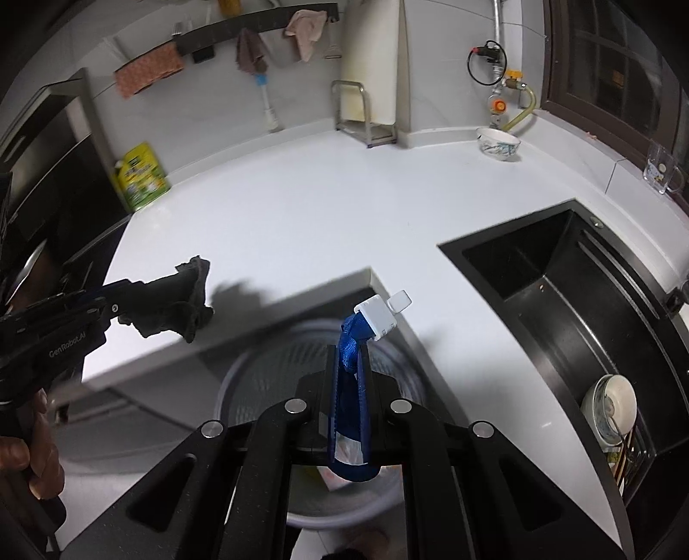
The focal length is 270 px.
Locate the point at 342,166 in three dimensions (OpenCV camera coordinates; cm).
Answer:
(-0.7, -26.9, 51.6)

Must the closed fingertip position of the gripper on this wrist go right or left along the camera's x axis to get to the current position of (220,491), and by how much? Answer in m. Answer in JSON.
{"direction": "left", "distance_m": 0.034}

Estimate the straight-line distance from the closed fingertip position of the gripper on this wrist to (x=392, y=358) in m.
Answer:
0.20

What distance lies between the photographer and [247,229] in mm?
403

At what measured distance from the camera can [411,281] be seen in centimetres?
30.2

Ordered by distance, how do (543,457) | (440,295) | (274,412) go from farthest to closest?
(440,295) → (543,457) → (274,412)

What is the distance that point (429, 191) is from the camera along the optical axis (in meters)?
0.42

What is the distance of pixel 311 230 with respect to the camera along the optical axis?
1.248 ft

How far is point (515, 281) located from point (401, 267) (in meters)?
0.32

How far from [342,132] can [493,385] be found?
0.75 metres

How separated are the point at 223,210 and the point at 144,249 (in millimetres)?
194

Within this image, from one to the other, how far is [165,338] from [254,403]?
0.537 ft

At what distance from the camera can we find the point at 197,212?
0.47 m

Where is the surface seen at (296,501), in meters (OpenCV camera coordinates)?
(-0.063, 0.264, 0.257)

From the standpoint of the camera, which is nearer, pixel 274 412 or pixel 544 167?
pixel 274 412

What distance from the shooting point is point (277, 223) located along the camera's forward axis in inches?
15.87

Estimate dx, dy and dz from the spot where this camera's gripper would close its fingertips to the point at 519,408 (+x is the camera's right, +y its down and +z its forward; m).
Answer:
(0.162, 0.071, 0.064)

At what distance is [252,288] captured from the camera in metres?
0.32

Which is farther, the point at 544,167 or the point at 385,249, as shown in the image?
the point at 544,167

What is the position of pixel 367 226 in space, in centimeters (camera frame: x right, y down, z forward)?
(3.1, -9.8, 37.4)

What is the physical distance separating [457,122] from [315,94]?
0.41 metres

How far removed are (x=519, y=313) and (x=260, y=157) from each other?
74.3cm

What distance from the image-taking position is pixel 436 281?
298 mm

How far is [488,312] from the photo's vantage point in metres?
0.26

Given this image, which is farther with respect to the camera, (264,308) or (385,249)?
(385,249)

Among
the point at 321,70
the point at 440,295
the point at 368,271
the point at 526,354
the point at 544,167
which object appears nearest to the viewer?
the point at 526,354

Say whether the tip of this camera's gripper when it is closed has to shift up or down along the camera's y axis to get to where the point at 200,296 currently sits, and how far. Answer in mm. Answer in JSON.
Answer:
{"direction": "up", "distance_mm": 34}
